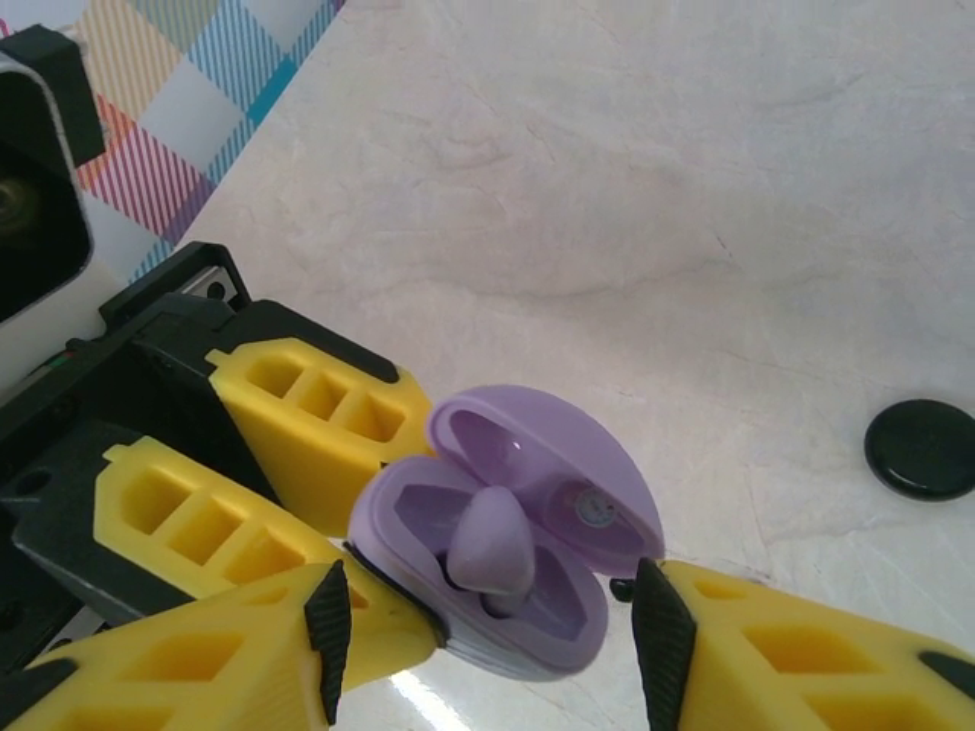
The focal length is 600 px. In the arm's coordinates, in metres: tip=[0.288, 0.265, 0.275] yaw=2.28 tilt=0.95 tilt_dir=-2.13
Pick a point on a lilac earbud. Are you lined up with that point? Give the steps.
Lilac earbud: at (492, 544)
Going straight down, the gripper lands at: (494, 594)
Offset right in the image ~ 0.001 m
Offset up in the image ~ 0.007 m
Image right, in the arm's axes = (cos(yaw), sin(yaw)) = (cos(2.28), sin(2.28)) = (-0.651, 0.759)
Image up, in the arm's axes = (-sin(yaw), cos(yaw)) = (-0.759, -0.651)
Move = offset right * image right + offset up * image up = 0.001 * (-0.651, 0.759) + 0.007 * (-0.759, -0.651) = (-0.006, -0.004) m
Target = tip + move = (0.288, 0.265) + (-0.006, -0.004) = (0.282, 0.261) m
Distance to move = sqrt((-0.006)**2 + (-0.004)**2) = 0.007 m
Lined up (within 0.02 m)? 0.007 < 0.02, so yes
